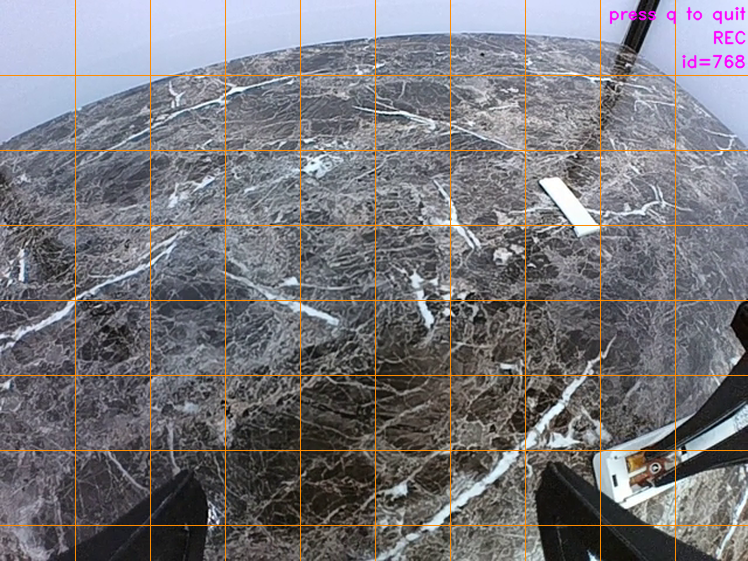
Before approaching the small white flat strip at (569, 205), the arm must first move 6.5 in to the right and 0.9 in up.
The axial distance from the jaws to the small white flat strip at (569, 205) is 9.3 in.
